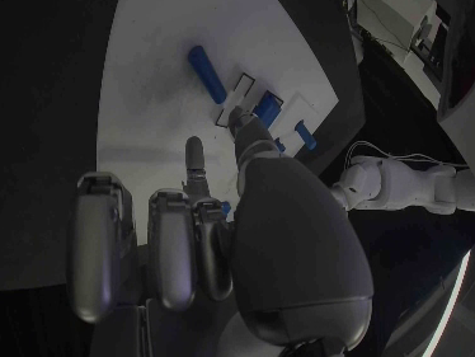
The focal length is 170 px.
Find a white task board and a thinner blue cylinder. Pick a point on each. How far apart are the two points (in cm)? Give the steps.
White task board: pixel (147, 61), depth ≈ 11.7 cm
Thinner blue cylinder: pixel (198, 57), depth ≈ 12.6 cm
Gap in the image plane ≈ 4.1 cm
Depth gap = 12.6 − 11.7 = 0.9 cm
Straight-line distance = √(gap in the image plane² + depth gap²) = √(4.1² + 0.9²) = 4.2 cm
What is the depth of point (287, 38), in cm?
16.7
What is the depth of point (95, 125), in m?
0.125
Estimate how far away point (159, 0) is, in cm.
9.0
